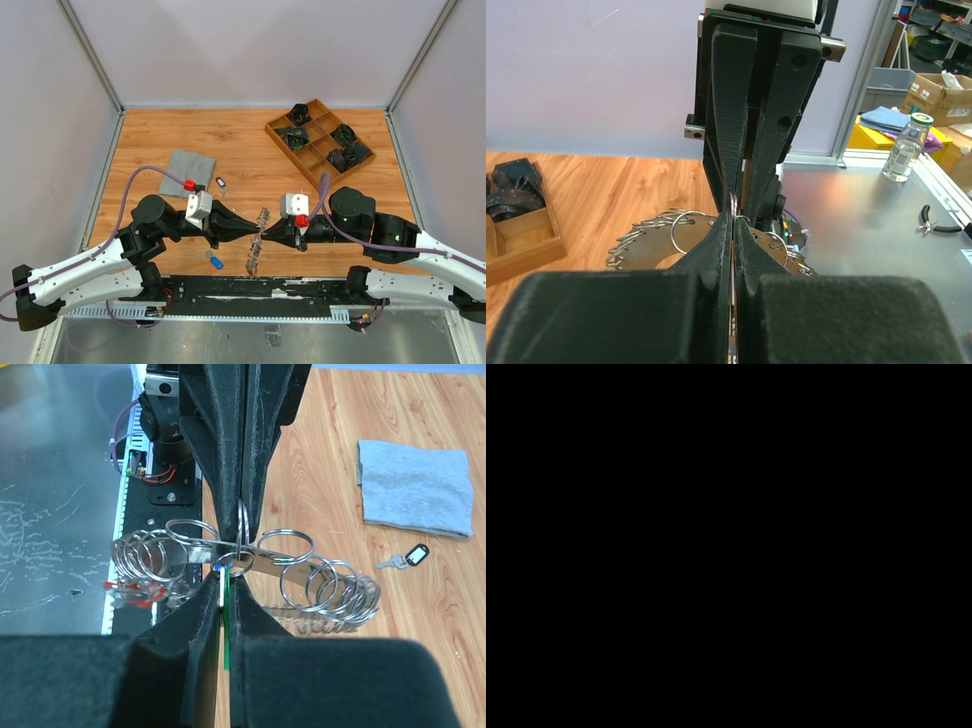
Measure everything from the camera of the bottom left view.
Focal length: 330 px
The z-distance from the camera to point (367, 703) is 0.030 m.
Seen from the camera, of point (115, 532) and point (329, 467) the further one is point (329, 467).
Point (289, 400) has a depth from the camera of 0.159 m.
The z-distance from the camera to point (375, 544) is 0.516 m.
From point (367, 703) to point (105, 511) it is 0.519 m.
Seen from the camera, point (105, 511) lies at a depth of 0.495 m.
